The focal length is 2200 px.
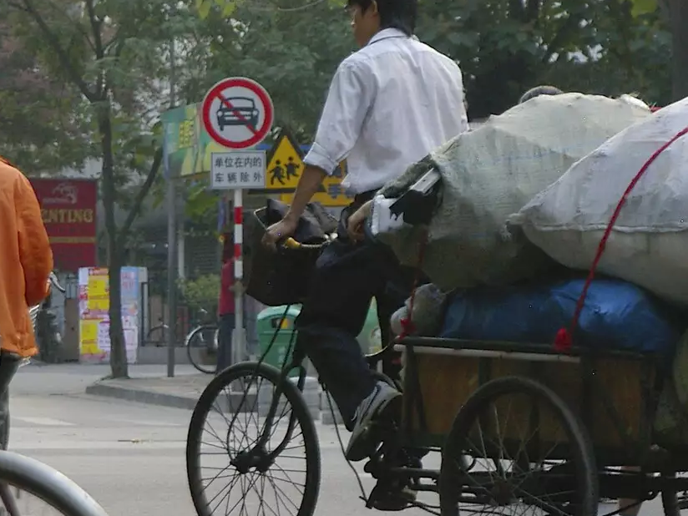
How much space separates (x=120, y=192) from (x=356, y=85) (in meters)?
29.4

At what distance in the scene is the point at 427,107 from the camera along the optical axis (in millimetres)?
7869

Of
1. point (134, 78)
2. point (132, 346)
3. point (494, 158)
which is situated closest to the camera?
point (494, 158)

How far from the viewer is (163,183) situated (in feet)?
110

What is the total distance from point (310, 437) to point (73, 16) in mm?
24578

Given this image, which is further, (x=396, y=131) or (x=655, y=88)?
(x=655, y=88)

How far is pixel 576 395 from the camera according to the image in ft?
22.1

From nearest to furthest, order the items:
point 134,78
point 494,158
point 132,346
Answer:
point 494,158
point 134,78
point 132,346

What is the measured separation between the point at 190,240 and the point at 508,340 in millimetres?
38390

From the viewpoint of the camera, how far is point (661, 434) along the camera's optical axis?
6.45m

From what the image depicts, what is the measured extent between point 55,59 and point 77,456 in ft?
61.3

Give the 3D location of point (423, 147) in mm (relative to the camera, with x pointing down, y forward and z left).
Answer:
(-394, 7813, -284)

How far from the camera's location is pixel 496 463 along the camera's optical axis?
689 centimetres

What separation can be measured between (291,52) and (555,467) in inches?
820

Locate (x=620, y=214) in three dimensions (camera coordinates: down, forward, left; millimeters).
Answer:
(-130, 6482, -819)

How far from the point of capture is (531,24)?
28783mm

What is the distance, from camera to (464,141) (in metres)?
7.04

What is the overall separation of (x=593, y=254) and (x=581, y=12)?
2268 cm

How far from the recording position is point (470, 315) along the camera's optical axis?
7073mm

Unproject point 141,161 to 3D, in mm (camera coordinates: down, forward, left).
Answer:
(-1400, 31923, 2937)

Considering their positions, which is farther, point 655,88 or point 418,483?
point 655,88

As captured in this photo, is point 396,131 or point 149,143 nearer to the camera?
point 396,131

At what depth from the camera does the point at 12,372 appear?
8.11 m
